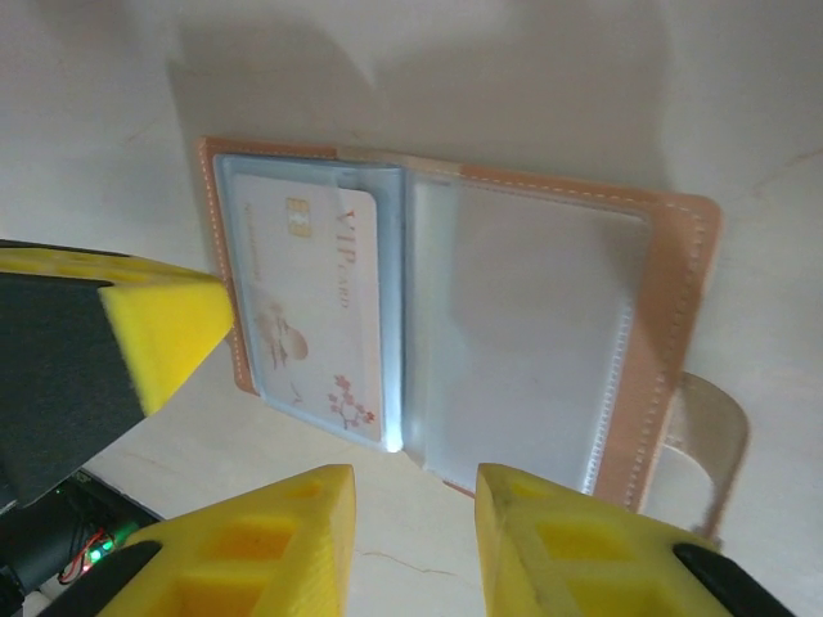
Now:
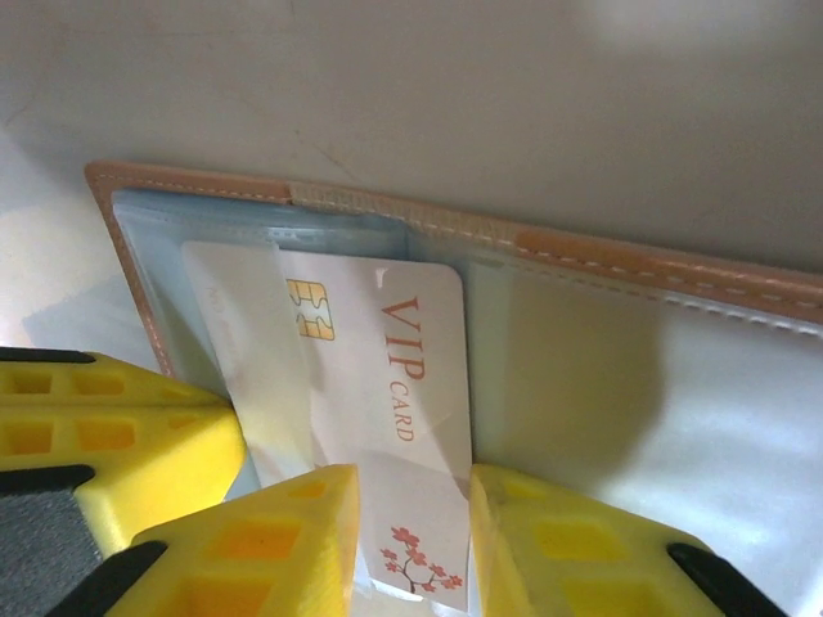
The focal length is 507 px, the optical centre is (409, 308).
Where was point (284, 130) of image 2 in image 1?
[316, 116]
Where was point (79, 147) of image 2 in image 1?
[173, 147]
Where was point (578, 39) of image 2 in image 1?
[463, 50]
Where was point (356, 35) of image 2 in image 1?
[357, 57]
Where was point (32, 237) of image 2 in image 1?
[122, 224]
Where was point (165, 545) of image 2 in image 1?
on the gripper
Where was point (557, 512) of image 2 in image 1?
on the gripper
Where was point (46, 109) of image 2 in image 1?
[154, 124]
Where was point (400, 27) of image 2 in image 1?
[379, 51]
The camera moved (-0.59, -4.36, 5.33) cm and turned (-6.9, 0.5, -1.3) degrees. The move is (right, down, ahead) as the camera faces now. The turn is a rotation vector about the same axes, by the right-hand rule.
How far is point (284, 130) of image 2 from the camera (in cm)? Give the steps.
Match in image 1: (316, 116)
Lens distortion: small
With the camera's turn undone = (316, 116) rotated by (6.9, -0.5, 1.3) degrees = (311, 40)
Shift in y = 40 − 130 = -90 px
Pixels from centre = 40 − 308 = -268 px
Depth = (focal length × move down − pixels from centre × move ahead) / shift = (507 × (-4.36) − (-268) × 5.33) / (-90) = (-2210.52 − (-1428.44)) / (-90) = -782.08 / (-90) = 8.7 cm
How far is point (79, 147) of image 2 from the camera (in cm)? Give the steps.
Match in image 1: (173, 147)
Lens distortion: small
With the camera's turn undone = (173, 147) rotated by (6.9, -0.5, 1.3) degrees = (161, 70)
Shift in x = 161 − 79 = 82 px
Pixels from centre = 161 − 409 = -248 px
Depth = (focal length × move right − pixels from centre × move ahead) / shift = (507 × (-0.59) − (-248) × 5.33) / 82 = (-299.13 − (-1321.84)) / 82 = 1022.71 / 82 = 12.5 cm
